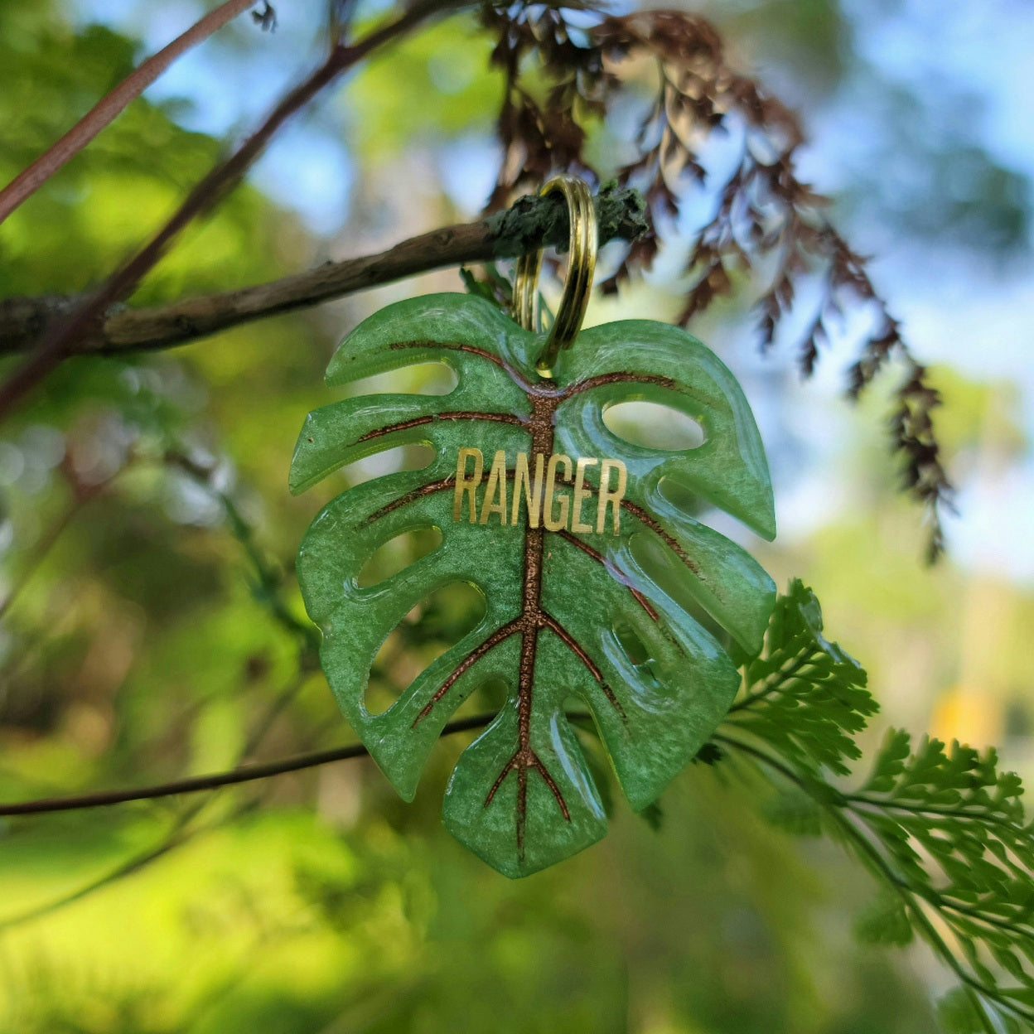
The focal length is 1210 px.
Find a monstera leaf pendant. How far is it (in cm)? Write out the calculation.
Pixel: (538, 562)
Edges: (489, 302), (580, 847)
Size in pixels = √((580 − 489)² + (847 − 302)²) = 553 px
Physical size ≈ 4.4 cm
Distance from the camera = focal length × physical size ÷ size in pixels = 1210 × 4.4 ÷ 553 = 9.6 cm
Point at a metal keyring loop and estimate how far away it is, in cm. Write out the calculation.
Pixel: (575, 273)
Edges: (542, 374), (579, 178)
Size in pixels = √((579 − 542)² + (374 − 178)²) = 199 px
Physical size ≈ 1.6 cm
Distance from the camera = focal length × physical size ÷ size in pixels = 1210 × 1.6 ÷ 199 = 9.7 cm
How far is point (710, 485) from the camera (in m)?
0.096
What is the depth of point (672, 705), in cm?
9.4
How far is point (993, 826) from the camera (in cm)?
9.3
